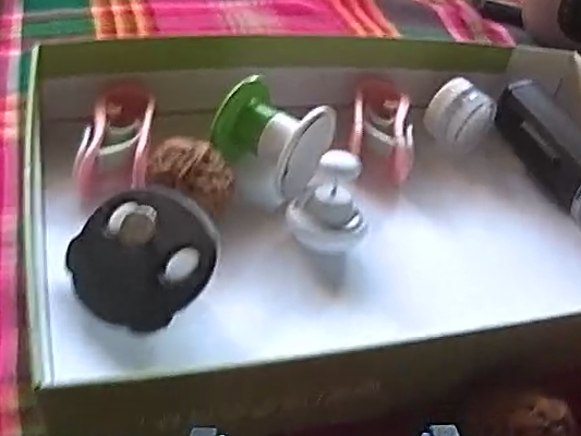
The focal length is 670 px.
Input: Rotate this image 180 degrees: would the black disc then appear higher than the walnut?
Output: yes
Input: To stack the white knob on top of the walnut, which way across the picture must the white knob be moved, right or left?
Output: left
Input: Suppose the white knob is centered in the frame; which way should the camera turn to center the walnut instead, left or right?
Output: left
